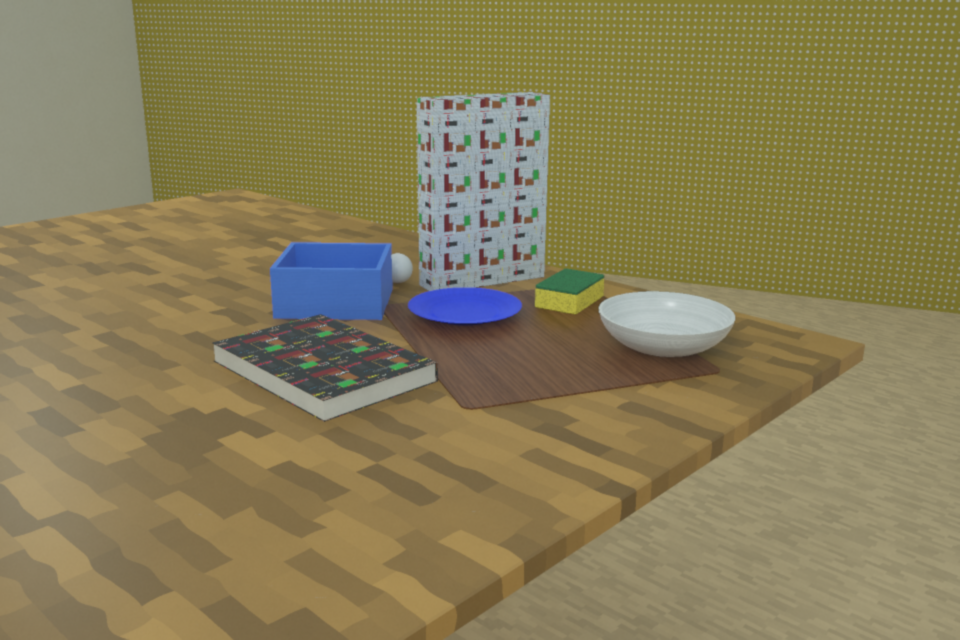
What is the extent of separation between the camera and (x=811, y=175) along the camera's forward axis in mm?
4052

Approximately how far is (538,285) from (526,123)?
0.892ft

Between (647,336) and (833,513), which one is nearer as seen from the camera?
(647,336)

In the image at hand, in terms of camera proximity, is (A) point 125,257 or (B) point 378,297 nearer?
(B) point 378,297

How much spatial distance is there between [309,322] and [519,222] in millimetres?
425

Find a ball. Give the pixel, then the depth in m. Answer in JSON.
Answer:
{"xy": [401, 268], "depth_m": 1.531}

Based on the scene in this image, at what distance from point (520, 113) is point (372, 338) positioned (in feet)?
1.569

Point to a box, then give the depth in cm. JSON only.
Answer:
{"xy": [482, 188], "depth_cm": 149.0}

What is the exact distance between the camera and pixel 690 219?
4303 mm

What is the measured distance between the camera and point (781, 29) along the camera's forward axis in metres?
3.919

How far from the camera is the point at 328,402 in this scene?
41.48 inches

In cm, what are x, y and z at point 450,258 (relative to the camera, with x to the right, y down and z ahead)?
(-4.7, -9.9, 149.9)

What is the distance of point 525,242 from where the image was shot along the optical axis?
1.560 m

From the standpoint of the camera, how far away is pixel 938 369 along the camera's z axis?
3.403m

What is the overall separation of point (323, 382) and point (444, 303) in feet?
1.248

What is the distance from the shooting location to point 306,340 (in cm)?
122.4

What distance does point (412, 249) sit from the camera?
69.50 inches

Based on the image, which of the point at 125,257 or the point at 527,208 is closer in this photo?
the point at 527,208

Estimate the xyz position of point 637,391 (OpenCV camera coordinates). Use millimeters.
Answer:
(193, 87, 1141)
